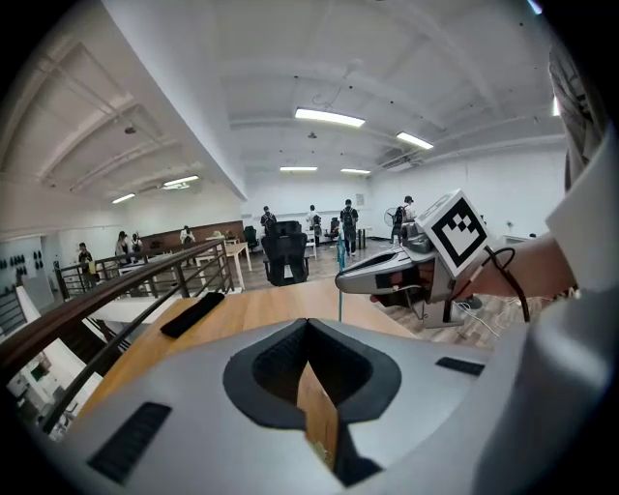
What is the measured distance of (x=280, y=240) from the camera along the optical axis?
1566mm

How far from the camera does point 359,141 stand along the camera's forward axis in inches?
137.75

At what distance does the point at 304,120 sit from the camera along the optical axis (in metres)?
2.545

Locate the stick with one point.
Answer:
[340,307]

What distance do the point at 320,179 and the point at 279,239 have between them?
15.085 feet

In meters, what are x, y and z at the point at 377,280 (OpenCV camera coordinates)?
(0.086, 0.042, 0.169)

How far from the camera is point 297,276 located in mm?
1740

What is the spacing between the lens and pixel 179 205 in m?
4.198

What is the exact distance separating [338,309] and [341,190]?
573.3 cm

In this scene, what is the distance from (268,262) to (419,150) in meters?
5.044

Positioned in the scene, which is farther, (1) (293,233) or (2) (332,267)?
(2) (332,267)

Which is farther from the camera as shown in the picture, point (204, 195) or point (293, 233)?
point (204, 195)

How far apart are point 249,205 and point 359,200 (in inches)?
173.27

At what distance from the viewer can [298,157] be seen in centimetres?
428.3

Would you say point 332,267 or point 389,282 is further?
point 332,267

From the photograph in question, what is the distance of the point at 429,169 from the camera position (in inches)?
135.47

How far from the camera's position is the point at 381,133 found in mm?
3034

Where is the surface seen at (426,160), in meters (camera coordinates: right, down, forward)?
(3.442, -2.566, 3.198)
